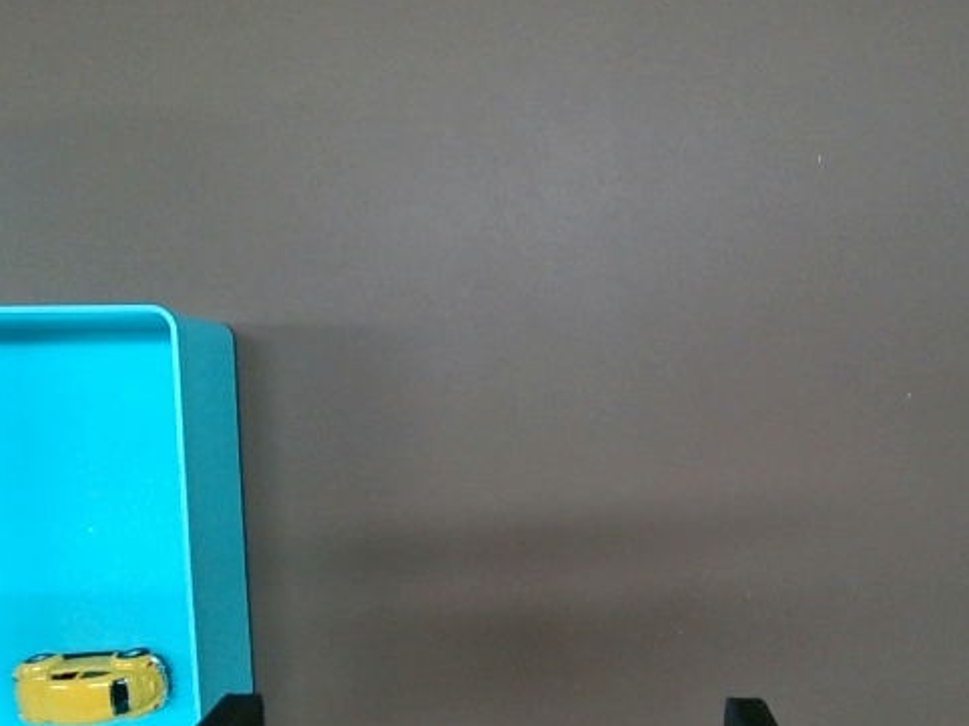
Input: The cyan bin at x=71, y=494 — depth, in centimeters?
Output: 55.7 cm.
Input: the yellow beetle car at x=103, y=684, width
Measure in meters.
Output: 0.048 m.
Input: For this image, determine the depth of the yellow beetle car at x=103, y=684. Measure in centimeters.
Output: 51.5 cm.
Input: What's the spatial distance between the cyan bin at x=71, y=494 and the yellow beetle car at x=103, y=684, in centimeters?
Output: 13.8 cm.
